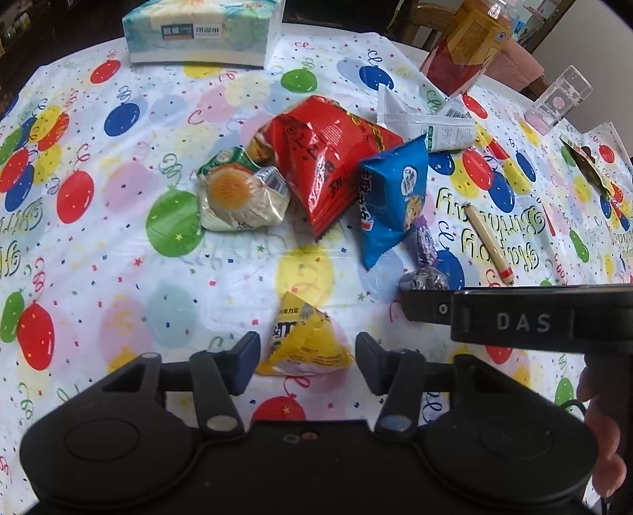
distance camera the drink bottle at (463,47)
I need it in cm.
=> 22.2cm
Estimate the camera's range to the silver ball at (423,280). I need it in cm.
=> 18.6cm
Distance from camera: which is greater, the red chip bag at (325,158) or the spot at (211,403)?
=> The red chip bag at (325,158)
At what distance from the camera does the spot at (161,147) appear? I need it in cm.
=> 20.6cm
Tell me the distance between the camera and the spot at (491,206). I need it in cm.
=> 26.0cm
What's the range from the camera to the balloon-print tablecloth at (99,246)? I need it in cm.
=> 17.3cm
